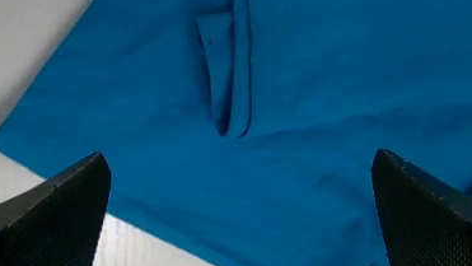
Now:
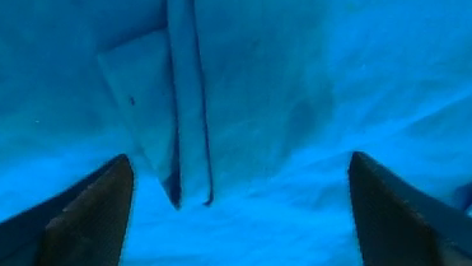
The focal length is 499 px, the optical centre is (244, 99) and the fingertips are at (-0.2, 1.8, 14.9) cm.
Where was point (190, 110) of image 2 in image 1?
[241, 55]
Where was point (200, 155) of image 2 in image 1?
[245, 85]
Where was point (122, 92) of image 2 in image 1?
[204, 40]
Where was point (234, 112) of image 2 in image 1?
[267, 63]
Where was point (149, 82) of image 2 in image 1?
[220, 34]
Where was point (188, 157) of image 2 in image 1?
[238, 85]
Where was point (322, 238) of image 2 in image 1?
[325, 227]
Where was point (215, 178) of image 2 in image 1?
[253, 105]
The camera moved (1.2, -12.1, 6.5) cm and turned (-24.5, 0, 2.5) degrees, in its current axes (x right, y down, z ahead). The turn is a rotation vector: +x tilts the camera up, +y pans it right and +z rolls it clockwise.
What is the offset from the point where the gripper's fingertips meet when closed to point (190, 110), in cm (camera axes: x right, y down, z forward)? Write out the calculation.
Same point in image 1: (241, 55)
Lens distortion: small
Without the rotation = (241, 55) rotated by (24.5, 0, -2.5) degrees = (233, -183)
Parallax in y = -183 − 110 = -293 px
Pixels from centre = -183 − 99 = -282 px
Depth = (focal length × move down − pixels from centre × move ahead) ÷ parallax = (499 × (-12.1) − (-282) × 6.5) ÷ (-293) = (-6037.9 − (-1833)) ÷ (-293) = -4204.9 ÷ (-293) = 14.4 cm
Right of the camera = (x − centre x) × depth ÷ focal length = (190 − 244) × 14.4 ÷ 499 = -1.6 cm
Down from the camera = (y − centre y) × depth ÷ focal length = (110 − 99) × 14.4 ÷ 499 = 0.3 cm
Offset = (right, down, depth) − fingertips = (-1.6, 0.3, 14.4) − (-0.2, 1.8, 14.9) = (-1.4, -1.5, -0.5) cm
Is that point where the fingertips would close? maybe
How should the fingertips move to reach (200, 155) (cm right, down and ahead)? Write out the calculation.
Same point in image 1: (245, 85)
Lens distortion: small
Without the rotation = (245, 85) rotated by (24.5, 0, -2.5) degrees = (239, -145)
Parallax in y = -145 − 155 = -300 px
Pixels from centre = -145 − 99 = -244 px
Depth = (focal length × move down − pixels from centre × move ahead) ÷ parallax = (499 × (-12.1) − (-244) × 6.5) ÷ (-300) = (-6037.9 − (-1586)) ÷ (-300) = -4451.9 ÷ (-300) = 14.8 cm
Right of the camera = (x − centre x) × depth ÷ focal length = (200 − 244) × 14.8 ÷ 499 = -1.3 cm
Down from the camera = (y − centre y) × depth ÷ focal length = (155 − 99) × 14.8 ÷ 499 = 1.7 cm
Offset = (right, down, depth) − fingertips = (-1.3, 1.7, 14.8) − (-0.2, 1.8, 14.9) = (-1.1, -0.1, -0.1) cm
Is that point where the fingertips would close? yes
